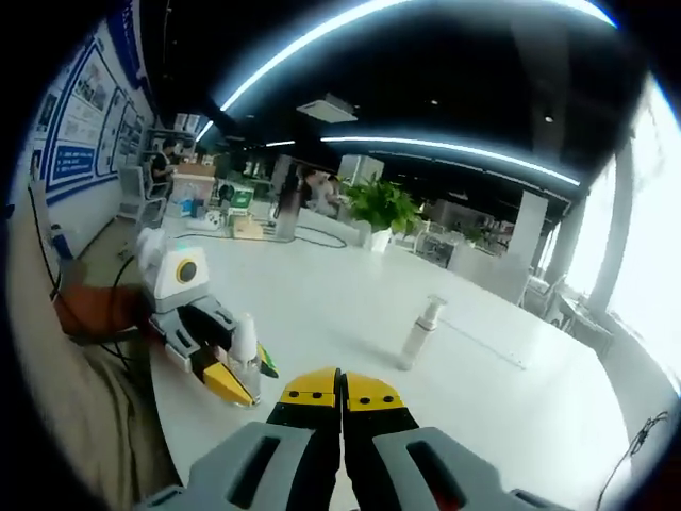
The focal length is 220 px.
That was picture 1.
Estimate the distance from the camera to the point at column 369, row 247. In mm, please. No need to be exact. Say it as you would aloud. One thousand twenty-five millimetres.
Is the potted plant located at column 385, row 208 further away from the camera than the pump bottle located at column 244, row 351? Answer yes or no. Yes.
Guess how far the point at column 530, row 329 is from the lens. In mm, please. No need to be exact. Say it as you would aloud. Five hundred ninety-seven millimetres.
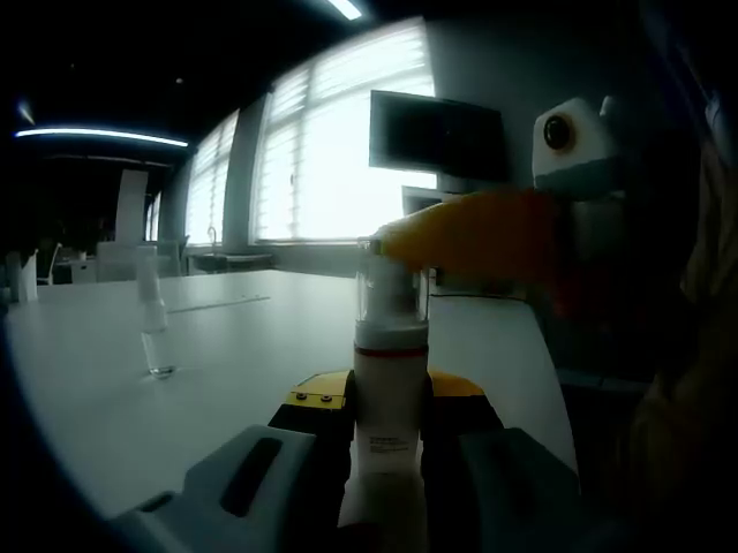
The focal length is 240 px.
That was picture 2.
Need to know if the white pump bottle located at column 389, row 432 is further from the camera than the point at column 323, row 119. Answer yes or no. No.
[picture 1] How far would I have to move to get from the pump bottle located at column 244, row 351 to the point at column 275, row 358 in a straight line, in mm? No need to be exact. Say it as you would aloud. One hundred nineteen millimetres.
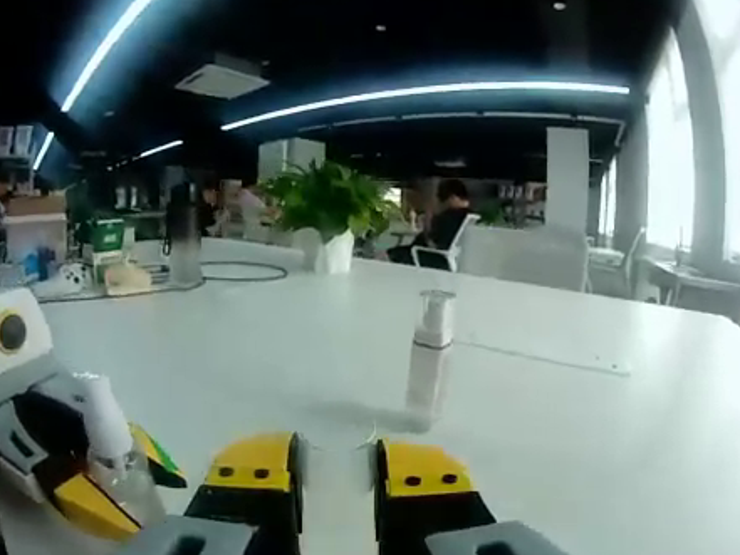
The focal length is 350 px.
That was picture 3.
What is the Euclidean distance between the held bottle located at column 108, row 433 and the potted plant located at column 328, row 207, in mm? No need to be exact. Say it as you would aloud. Eight hundred thirty-five millimetres.
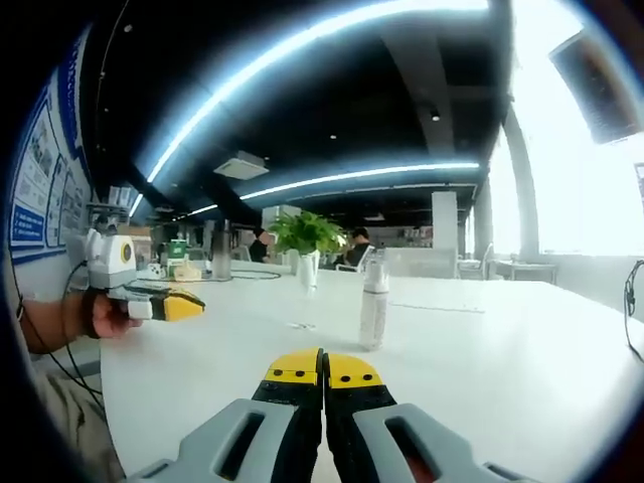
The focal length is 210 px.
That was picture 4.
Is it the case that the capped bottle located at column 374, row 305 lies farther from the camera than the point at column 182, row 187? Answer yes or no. No.
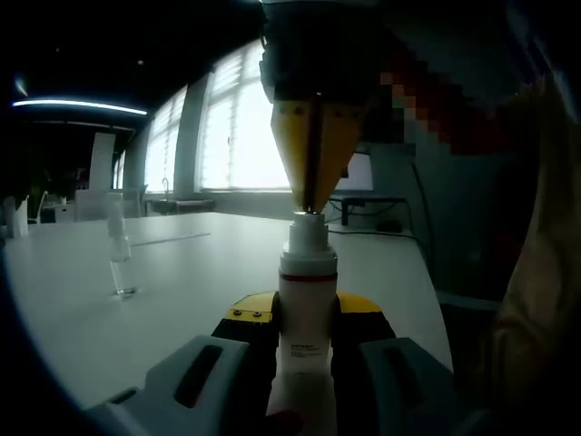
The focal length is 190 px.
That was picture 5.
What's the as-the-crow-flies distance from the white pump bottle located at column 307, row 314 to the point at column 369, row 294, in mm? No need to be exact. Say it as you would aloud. One hundred seventy-seven millimetres.
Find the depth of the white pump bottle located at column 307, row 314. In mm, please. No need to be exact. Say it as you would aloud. Eighty-six millimetres.
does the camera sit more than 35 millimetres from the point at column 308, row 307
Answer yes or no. Yes.
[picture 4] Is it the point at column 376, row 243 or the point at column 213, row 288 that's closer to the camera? The point at column 213, row 288.
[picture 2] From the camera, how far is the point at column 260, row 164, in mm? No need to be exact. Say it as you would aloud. Two thousand eighty-nine millimetres.
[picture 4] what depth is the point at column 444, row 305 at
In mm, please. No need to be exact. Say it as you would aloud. Four hundred eighty-three millimetres.
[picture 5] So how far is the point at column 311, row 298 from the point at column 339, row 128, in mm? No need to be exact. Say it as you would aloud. Eighty-seven millimetres.
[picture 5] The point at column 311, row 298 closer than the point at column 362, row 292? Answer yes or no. Yes.
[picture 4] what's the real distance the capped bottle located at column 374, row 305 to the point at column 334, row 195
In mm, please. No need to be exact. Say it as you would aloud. Five thousand four hundred twenty-two millimetres.
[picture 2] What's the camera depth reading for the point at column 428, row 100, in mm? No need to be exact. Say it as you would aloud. Eight hundred forty-five millimetres.
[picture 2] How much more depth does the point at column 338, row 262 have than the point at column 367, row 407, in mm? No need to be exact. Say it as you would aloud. One thousand four hundred sixty-four millimetres.
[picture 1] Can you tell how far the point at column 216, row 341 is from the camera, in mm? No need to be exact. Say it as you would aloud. Two hundred six millimetres.
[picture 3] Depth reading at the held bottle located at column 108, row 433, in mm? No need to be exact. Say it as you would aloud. One hundred sixteen millimetres.
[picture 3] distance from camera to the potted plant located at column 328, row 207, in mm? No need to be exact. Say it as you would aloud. Nine hundred eleven millimetres.
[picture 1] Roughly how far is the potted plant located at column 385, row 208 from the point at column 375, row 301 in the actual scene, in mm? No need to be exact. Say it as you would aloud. Four hundred ninety-eight millimetres.
